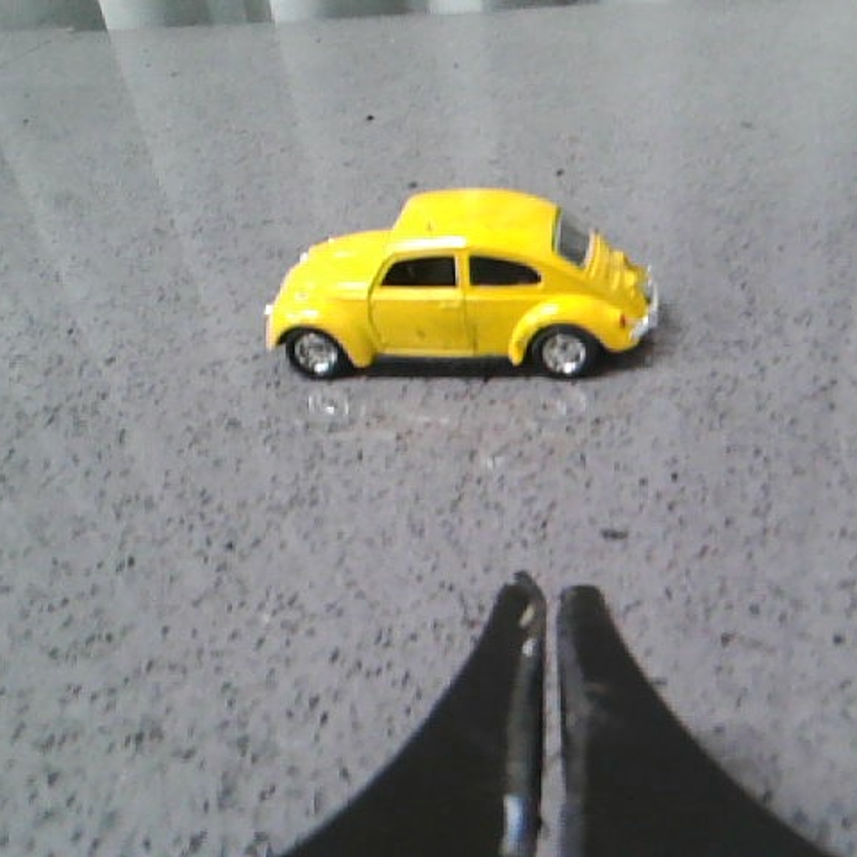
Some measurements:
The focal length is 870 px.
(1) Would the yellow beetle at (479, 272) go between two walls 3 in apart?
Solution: yes
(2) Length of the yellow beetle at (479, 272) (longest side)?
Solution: About 4.1 in, I think.
